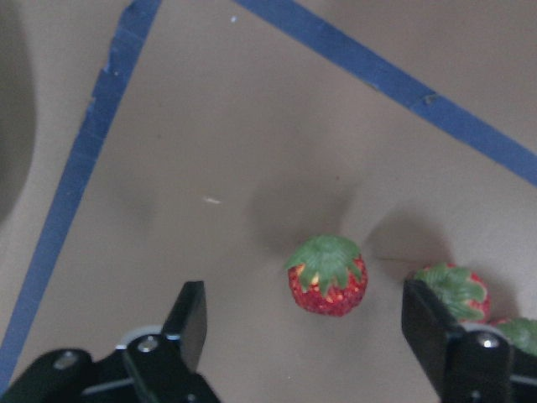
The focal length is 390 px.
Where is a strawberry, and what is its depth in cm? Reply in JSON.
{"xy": [327, 273], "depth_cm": 14.6}
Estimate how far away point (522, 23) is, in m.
0.128
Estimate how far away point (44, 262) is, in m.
0.169
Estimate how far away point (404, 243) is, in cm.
16.5
